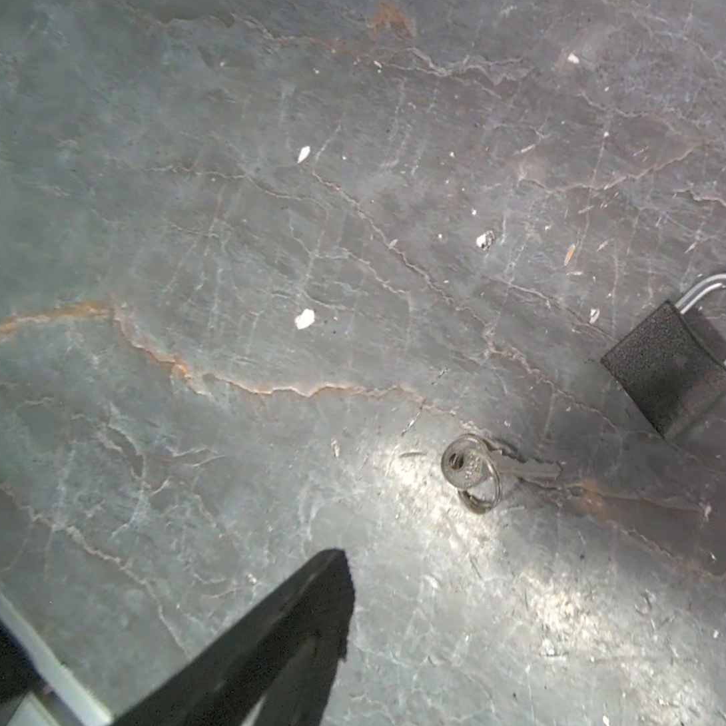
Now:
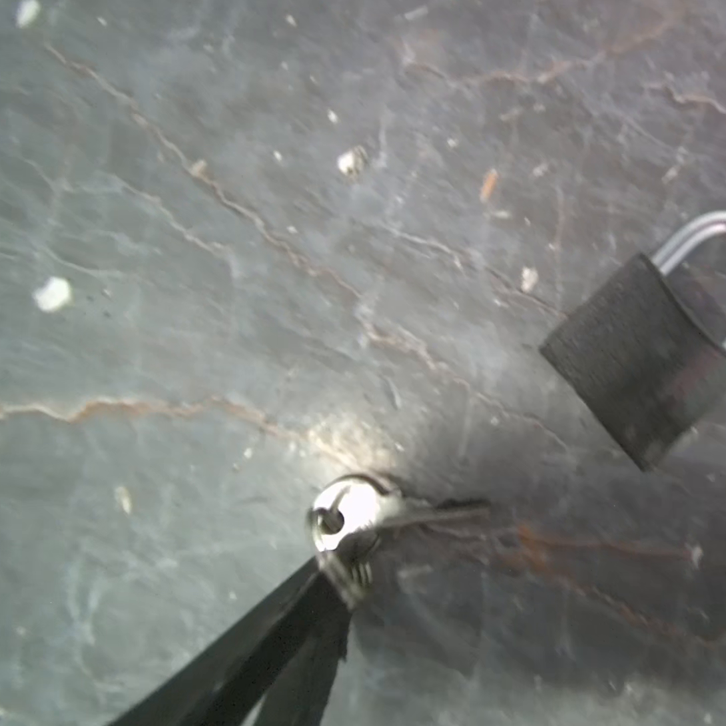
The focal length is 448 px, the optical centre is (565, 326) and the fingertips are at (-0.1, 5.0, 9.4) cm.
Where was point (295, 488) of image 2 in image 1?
[439, 448]
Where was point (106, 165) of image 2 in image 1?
[341, 242]
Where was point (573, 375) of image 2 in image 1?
[622, 378]
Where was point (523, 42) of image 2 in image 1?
[594, 165]
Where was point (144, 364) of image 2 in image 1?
[354, 363]
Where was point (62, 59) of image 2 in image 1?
[321, 180]
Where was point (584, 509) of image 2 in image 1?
[628, 473]
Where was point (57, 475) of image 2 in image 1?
[298, 431]
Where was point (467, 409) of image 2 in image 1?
[551, 400]
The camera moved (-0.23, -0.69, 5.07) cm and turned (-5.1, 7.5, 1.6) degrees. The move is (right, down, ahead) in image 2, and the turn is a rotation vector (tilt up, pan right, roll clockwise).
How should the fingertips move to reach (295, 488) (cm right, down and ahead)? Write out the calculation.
Match in image 1: (439, 448)
Lens distortion: small
Without the rotation = (439, 448) rotated by (5.1, -7.5, -1.6) degrees = (379, 415)
Parallax in x = 379 - 295 = 84 px
Pixels from centre = 379 - 565 = -186 px
Depth = (focal length * move right - pixels from centre * move ahead) / parallax = (448 * (-0.23) - (-186) * 5.07) / 84 = (-103.04 - (-943.02)) / 84 = 839.98 / 84 = 10.0 cm
Right of the camera ≈ -6.0 cm
Down from the camera ≈ 3.4 cm
From the fingertips = (right, down, depth) - fingertips = (-6.0, 3.4, 10.0) - (-0.1, 5.0, 9.4) = (-5.9, -1.6, 0.6) cm
Is that point where the fingertips would close? no
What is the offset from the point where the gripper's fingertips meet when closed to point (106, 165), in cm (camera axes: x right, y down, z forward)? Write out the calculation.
Match in image 1: (341, 242)
Lens distortion: small
Without the rotation = (341, 242) rotated by (5.1, -7.5, -1.6) degrees = (253, 199)
Parallax in x = 253 - 106 = 147 px
Pixels from centre = 253 - 565 = -312 px
Depth = (focal length * move right - pixels from centre * move ahead) / parallax = (448 * (-0.23) - (-312) * 5.07) / 147 = (-103.04 - (-1581.84)) / 147 = 1478.8 / 147 = 10.1 cm
Right of the camera ≈ -10.4 cm
Down from the camera ≈ -3.4 cm
From the fingertips = (right, down, depth) - fingertips = (-10.4, -3.4, 10.1) - (-0.1, 5.0, 9.4) = (-10.3, -8.4, 0.7) cm
Is that point where the fingertips would close? no
